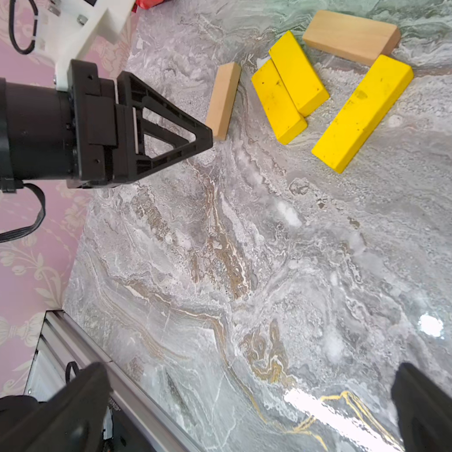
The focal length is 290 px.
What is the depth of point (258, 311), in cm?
28.0
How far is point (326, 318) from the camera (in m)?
0.24
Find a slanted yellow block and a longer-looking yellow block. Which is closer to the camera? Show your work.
Slanted yellow block: at (297, 73), depth ≈ 29.1 cm
Longer-looking yellow block: at (388, 79), depth ≈ 23.1 cm
Depths: 23.1 < 29.1
Closer: longer-looking yellow block
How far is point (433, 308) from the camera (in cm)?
19.4
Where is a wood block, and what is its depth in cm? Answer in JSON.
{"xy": [358, 39], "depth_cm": 25.5}
